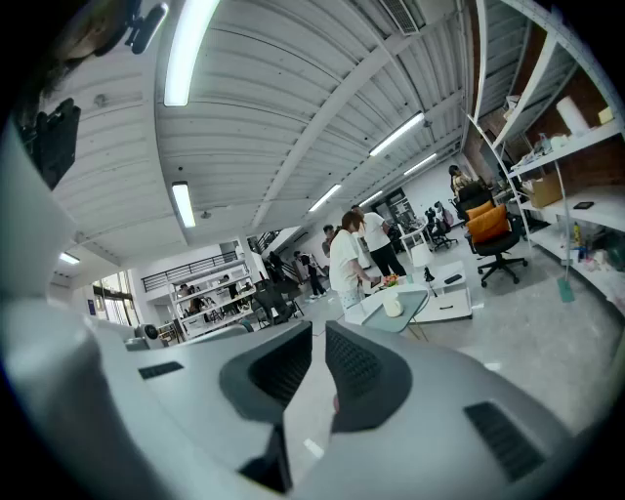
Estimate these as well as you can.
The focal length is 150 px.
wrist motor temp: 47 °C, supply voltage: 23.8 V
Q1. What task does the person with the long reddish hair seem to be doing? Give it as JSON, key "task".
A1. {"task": "handling items on a table"}

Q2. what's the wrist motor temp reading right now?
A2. The wrist motor is at 47 °C.

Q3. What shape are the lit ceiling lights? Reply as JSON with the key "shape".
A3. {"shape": "long thin bar"}

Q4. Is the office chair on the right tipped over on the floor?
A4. No, it's standing upright on its base.

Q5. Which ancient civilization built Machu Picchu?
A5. The Inca built Machu Picchu.

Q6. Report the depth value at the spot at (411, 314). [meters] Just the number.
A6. 0.54

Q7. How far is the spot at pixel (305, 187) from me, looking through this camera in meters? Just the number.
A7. 3.64

